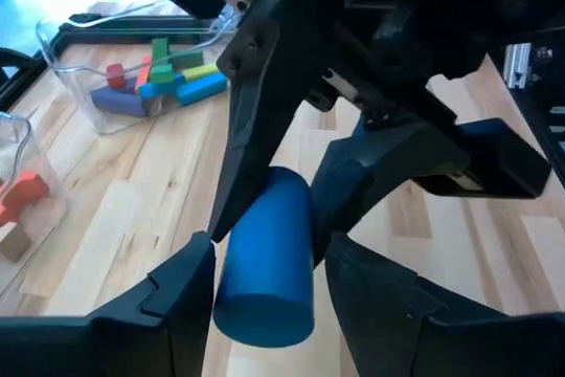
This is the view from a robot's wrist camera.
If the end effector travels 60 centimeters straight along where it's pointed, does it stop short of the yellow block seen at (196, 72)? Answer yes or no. No.
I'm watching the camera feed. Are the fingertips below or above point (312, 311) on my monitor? Above.
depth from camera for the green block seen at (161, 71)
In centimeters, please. 46.9 centimeters.
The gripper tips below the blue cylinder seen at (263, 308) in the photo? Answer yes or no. No.
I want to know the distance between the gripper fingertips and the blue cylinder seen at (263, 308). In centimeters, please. 2.0 centimeters.
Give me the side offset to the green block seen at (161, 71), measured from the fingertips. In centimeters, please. 11.7 centimeters to the left.
